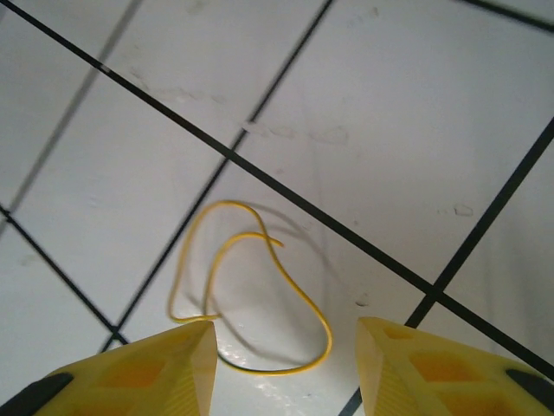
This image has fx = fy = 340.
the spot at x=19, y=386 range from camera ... 17.5 centimeters
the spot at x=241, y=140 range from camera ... 15.2 centimeters
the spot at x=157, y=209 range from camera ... 16.2 centimeters
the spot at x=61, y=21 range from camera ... 19.9 centimeters
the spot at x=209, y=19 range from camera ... 16.6 centimeters
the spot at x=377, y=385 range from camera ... 7.5 centimeters
